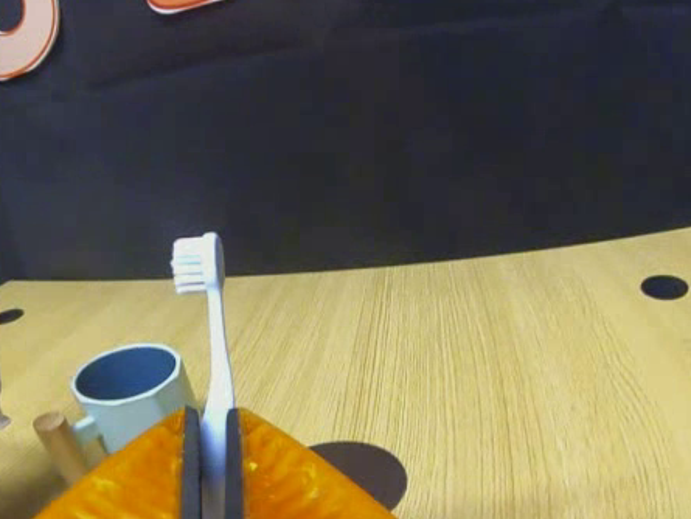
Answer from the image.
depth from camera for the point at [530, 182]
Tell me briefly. The distance between the lens and the point at [530, 182] is 0.518 metres.
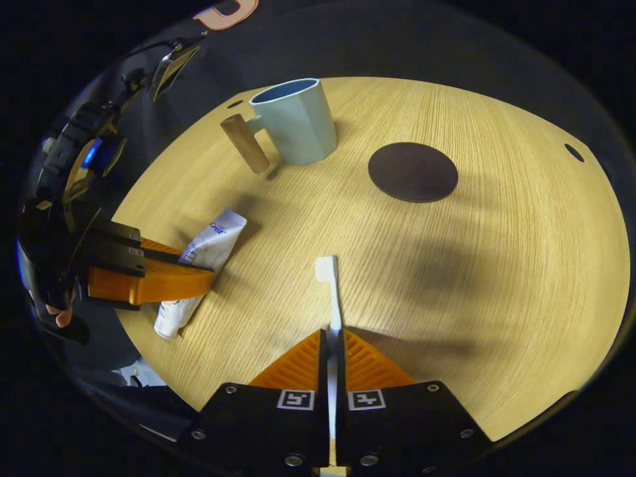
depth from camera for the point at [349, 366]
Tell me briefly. The distance between the lens and the point at [349, 366] is 0.089 metres.
